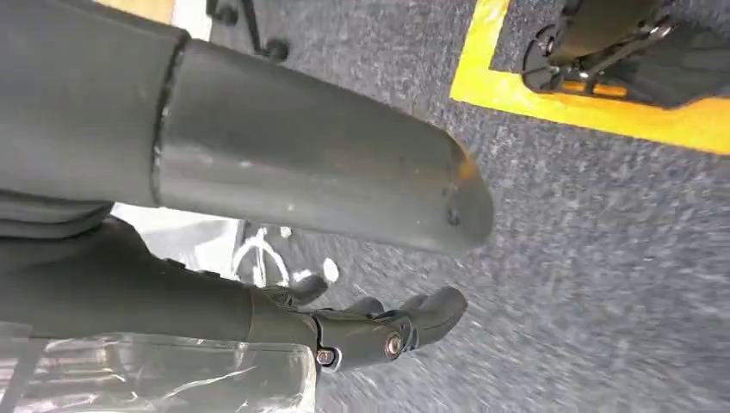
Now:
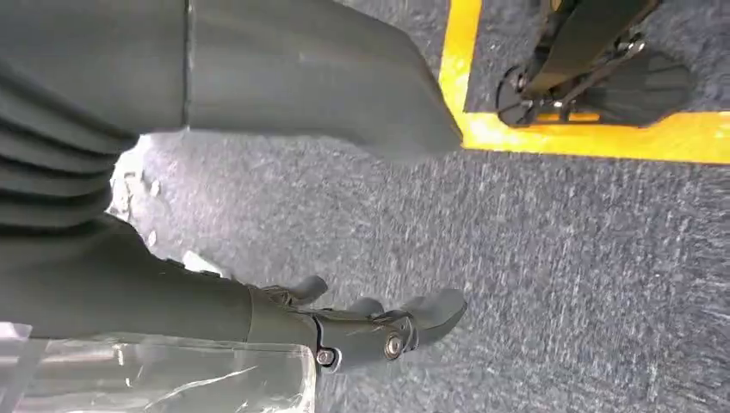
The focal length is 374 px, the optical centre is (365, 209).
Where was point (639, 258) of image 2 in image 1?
[635, 241]
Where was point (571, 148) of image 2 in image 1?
[590, 121]
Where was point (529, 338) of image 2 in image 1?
[516, 301]
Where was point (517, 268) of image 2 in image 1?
[516, 234]
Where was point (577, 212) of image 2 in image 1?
[584, 187]
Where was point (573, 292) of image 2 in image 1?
[565, 265]
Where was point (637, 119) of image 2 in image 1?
[665, 99]
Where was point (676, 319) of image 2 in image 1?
[655, 302]
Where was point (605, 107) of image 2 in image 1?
[634, 83]
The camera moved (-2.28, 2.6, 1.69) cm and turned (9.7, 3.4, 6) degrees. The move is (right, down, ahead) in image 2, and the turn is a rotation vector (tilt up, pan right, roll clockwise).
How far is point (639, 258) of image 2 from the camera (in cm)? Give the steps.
Same point in image 1: (635, 241)
Lens distortion: small
Without the rotation = (635, 241) rotated by (-9.7, -3.4, -6) degrees = (613, 276)
Disparity in x = 613 − 639 = -26 px
Pixels from centre = 613 − 365 = 248 px
Depth = (focal length × move right − pixels from centre × move ahead) / disparity = (374 × (-2.28) − 248 × 1.69) / (-26) = (-852.72 − 419.12) / (-26) = -1271.84 / (-26) = 48.9 cm
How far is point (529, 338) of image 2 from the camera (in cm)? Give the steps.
Same point in image 1: (516, 301)
Lens distortion: small
Without the rotation = (516, 301) rotated by (-9.7, -3.4, -6) degrees = (510, 352)
Disparity in x = 510 − 529 = -19 px
Pixels from centre = 510 − 365 = 145 px
Depth = (focal length × move right − pixels from centre × move ahead) / disparity = (374 × (-2.28) − 145 × 1.69) / (-19) = (-852.72 − 245.05) / (-19) = -1097.77 / (-19) = 57.8 cm
